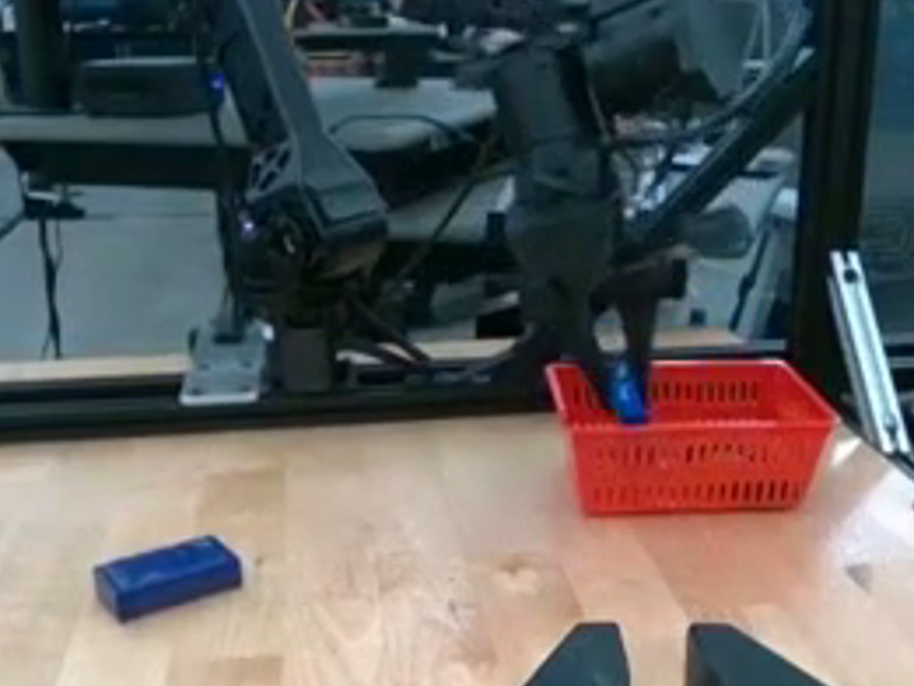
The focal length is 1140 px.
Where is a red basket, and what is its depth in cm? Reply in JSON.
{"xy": [723, 453], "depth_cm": 61.3}
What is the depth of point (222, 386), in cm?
74.9
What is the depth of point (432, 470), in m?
0.680
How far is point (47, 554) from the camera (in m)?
0.575
